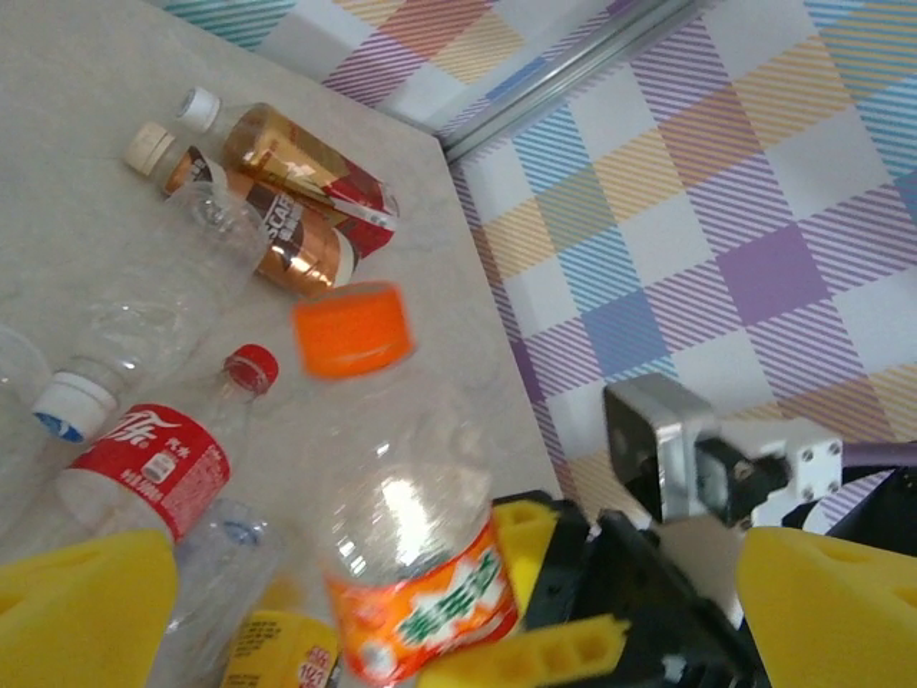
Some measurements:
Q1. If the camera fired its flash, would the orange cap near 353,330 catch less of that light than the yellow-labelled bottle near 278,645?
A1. no

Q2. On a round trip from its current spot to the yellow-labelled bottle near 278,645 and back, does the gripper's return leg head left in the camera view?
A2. no

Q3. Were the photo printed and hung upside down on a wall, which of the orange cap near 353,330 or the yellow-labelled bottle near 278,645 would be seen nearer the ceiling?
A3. the yellow-labelled bottle

